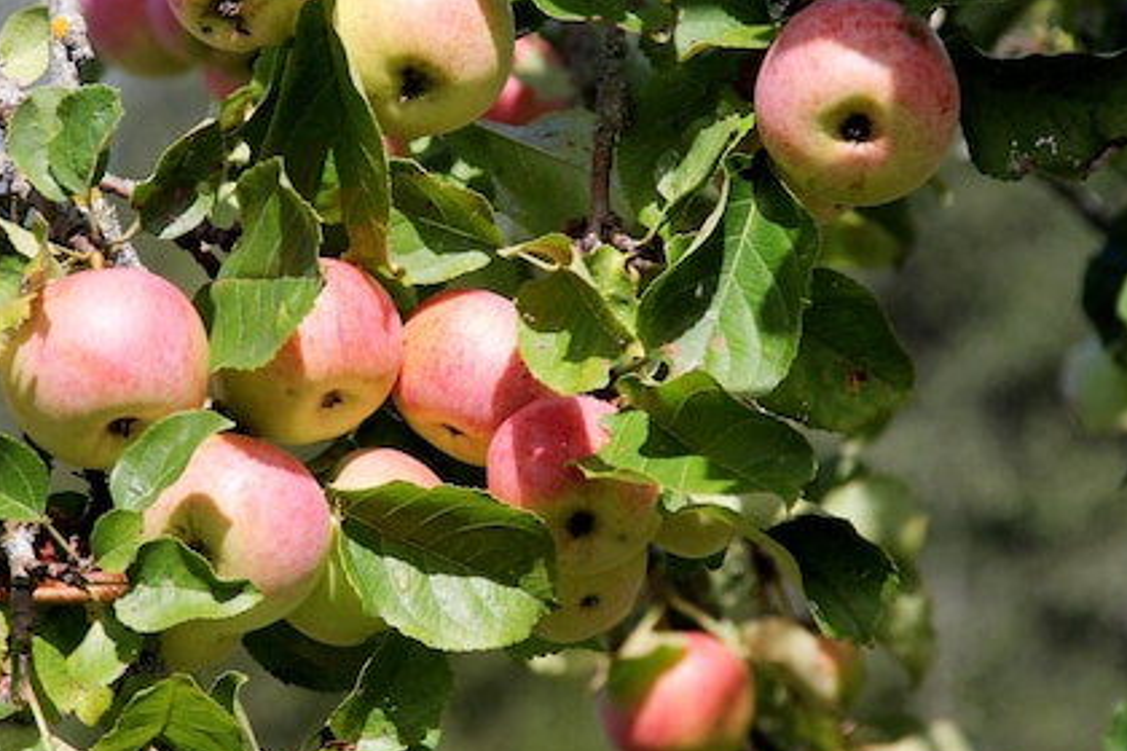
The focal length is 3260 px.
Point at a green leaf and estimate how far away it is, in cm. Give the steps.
Pixel: (704, 441)
Edge pixels: (610, 419), (817, 465)
Size in the image = √((817 - 610)² + (465 - 419)²) = 212 px
Real size ≈ 6.7 cm
Depth = focal length · real size / size in the image = 3260 · 6.7 / 212 = 103.0 cm
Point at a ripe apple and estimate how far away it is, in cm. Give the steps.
Pixel: (245, 535)
Edge pixels: (221, 653), (258, 438)
Size in the image = √((258 - 221)² + (653 - 438)²) = 218 px
Real size ≈ 6.9 cm
Depth = focal length · real size / size in the image = 3260 · 6.9 / 218 = 103.2 cm
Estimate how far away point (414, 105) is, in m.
1.13
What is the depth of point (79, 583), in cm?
102.6
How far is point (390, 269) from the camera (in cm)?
110.0
